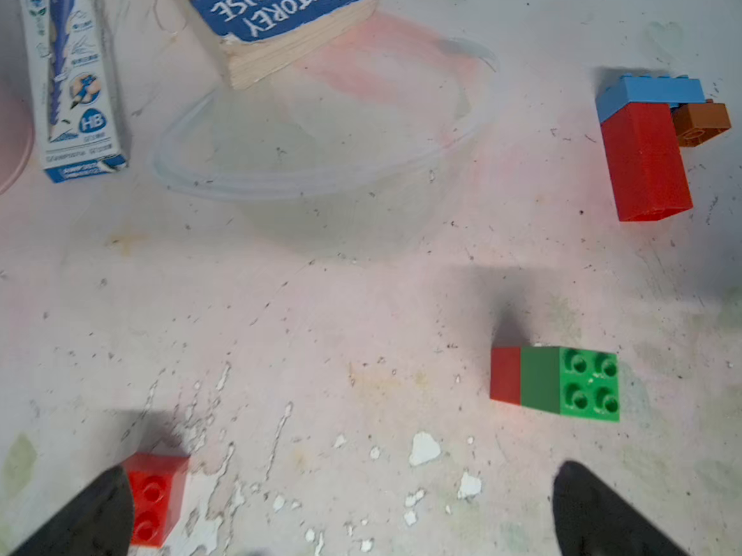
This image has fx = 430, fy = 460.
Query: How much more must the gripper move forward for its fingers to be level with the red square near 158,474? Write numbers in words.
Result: nine centimetres
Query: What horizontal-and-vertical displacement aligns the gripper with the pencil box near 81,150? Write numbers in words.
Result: seventeen centimetres left; zero centimetres up
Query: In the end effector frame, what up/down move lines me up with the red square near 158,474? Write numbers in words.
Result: twelve centimetres down
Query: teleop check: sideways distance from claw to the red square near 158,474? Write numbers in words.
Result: ten centimetres left
